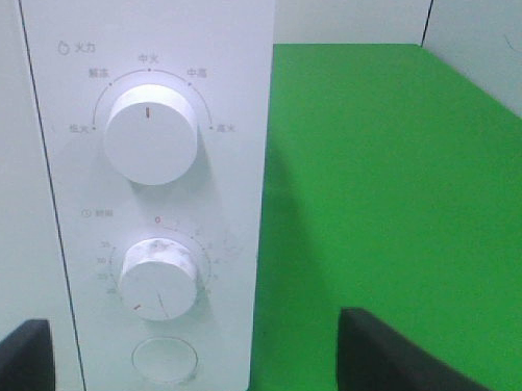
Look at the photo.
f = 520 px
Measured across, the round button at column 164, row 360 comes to 3.5 centimetres.
